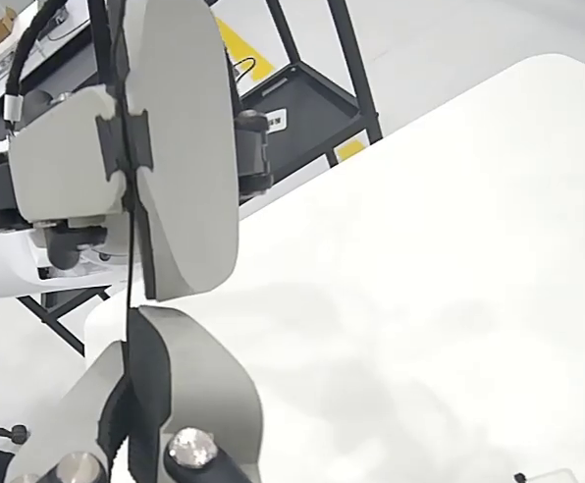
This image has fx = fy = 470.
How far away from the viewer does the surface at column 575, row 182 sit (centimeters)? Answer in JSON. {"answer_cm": 45.6}
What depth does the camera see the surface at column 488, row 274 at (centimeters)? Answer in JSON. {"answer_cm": 42.3}
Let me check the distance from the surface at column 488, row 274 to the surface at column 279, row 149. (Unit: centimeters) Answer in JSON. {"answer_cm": 57.6}
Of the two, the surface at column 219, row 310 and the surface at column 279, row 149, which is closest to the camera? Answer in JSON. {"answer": "surface at column 219, row 310"}
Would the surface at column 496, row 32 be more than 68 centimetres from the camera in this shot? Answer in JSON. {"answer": true}
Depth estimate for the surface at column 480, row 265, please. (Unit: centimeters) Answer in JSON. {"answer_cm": 43.1}
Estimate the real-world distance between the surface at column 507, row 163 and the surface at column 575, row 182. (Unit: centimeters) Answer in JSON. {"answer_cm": 5.7}
